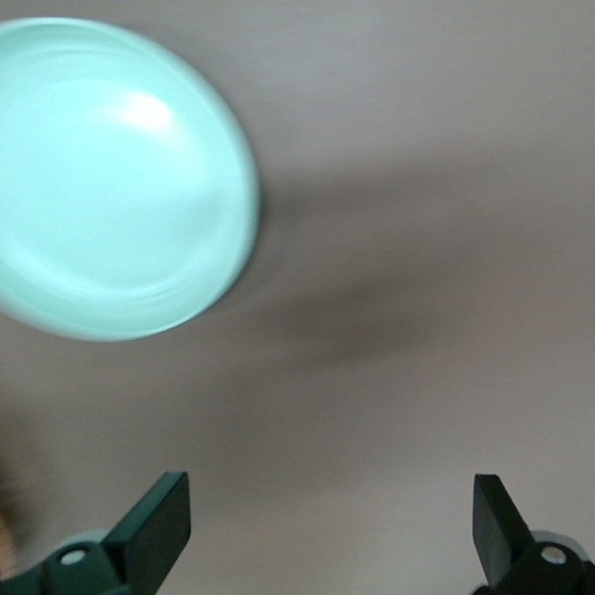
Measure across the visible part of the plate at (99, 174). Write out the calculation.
Real span: about 19.9 cm
Opposite edges: (111, 26), (111, 340)
Span in the image = 340 - 26 = 314 px
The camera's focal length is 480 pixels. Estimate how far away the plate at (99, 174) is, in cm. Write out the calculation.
Distance from the camera = focal length * real span / span in the image = 480 * 19.9 / 314 = 30.4 cm
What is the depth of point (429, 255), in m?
0.365
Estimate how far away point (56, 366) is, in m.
0.364
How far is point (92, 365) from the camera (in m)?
0.367
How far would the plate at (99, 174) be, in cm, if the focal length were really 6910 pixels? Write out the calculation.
Distance from the camera = focal length * real span / span in the image = 6910 * 19.9 / 314 = 437.9 cm
